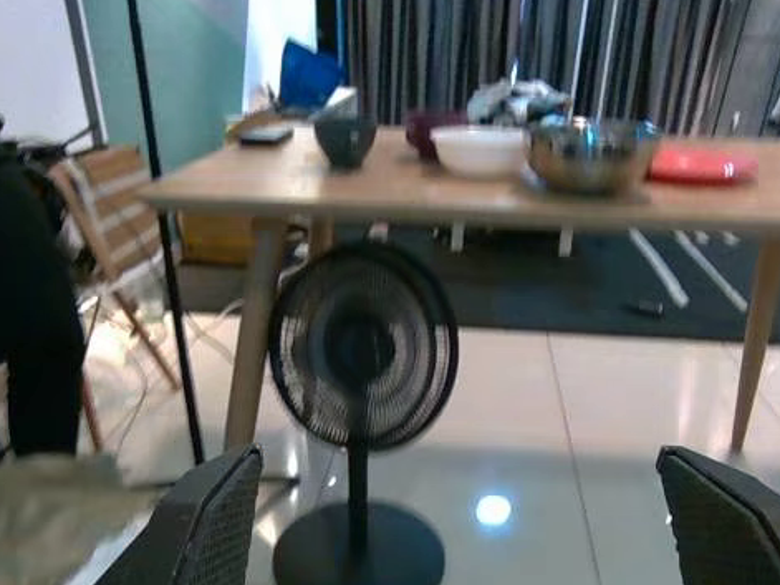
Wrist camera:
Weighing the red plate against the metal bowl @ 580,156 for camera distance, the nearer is the metal bowl.
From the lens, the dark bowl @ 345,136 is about 88.7 centimeters away.
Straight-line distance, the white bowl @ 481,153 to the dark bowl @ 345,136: 18.1 centimeters.
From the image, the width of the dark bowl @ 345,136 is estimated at 7.2 centimeters.
